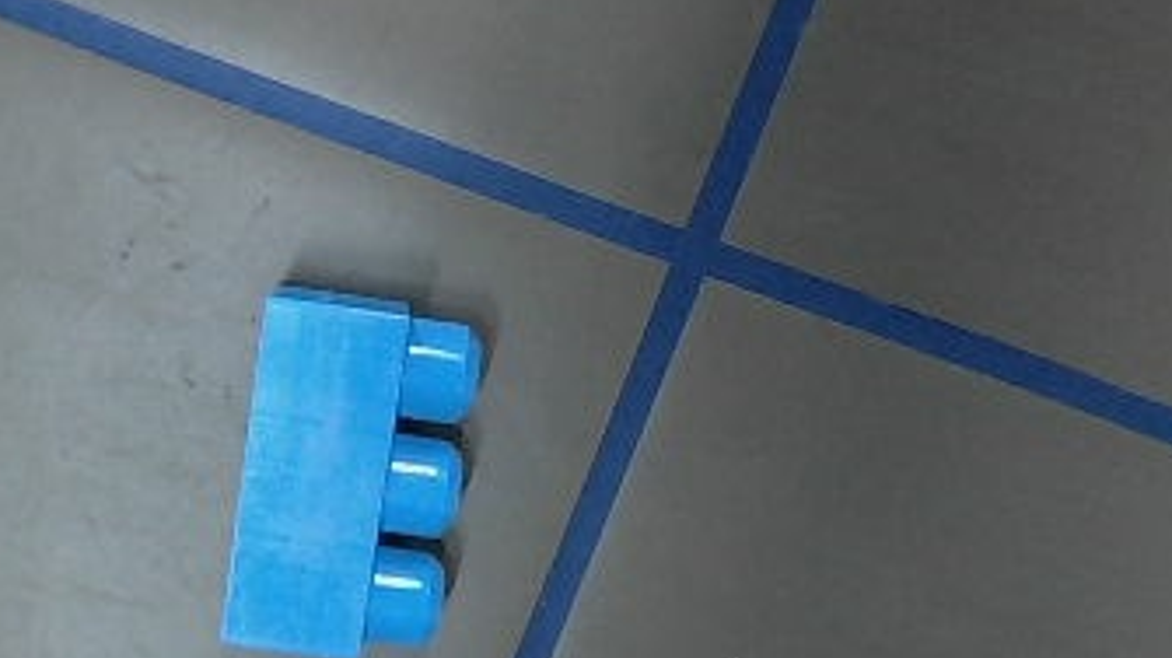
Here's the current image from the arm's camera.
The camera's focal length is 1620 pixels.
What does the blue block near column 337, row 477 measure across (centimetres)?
5.7 cm
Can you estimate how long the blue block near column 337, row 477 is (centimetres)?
9.6 cm
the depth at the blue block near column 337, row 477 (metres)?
0.427 m
